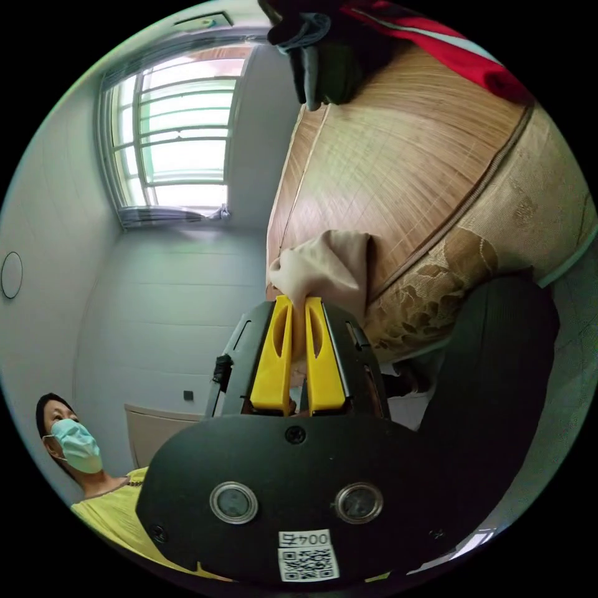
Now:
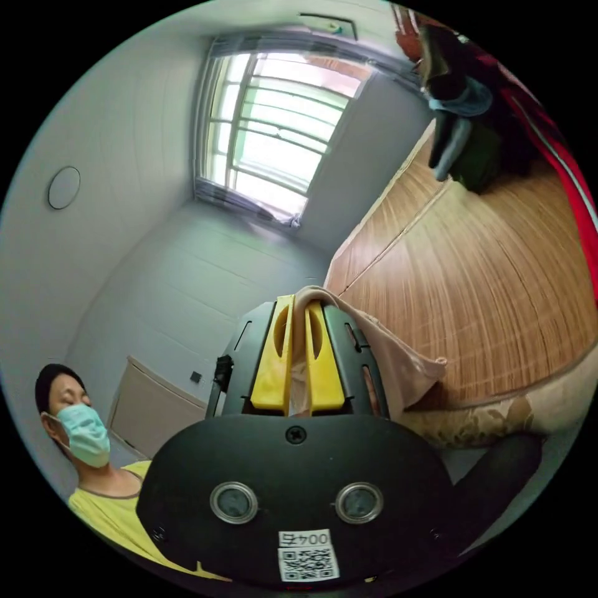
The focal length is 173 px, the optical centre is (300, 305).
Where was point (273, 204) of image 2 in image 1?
[197, 204]
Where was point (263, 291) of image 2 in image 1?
[215, 289]
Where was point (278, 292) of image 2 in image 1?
[229, 284]
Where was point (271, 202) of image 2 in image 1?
[194, 203]
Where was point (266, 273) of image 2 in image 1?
[213, 271]
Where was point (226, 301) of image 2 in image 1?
[184, 312]
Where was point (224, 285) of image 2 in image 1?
[177, 298]
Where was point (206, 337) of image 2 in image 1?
[178, 353]
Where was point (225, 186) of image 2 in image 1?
[147, 205]
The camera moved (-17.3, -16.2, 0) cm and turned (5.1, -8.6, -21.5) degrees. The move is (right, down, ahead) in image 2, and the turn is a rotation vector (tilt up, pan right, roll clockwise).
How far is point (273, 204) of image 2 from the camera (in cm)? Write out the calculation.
In image 1: (197, 204)
Lens distortion: too large to triangulate
Depth by eye ~ 247.5 cm
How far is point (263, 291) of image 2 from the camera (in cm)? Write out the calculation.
In image 1: (215, 289)
Lens distortion: too large to triangulate
Depth by eye ~ 218.5 cm
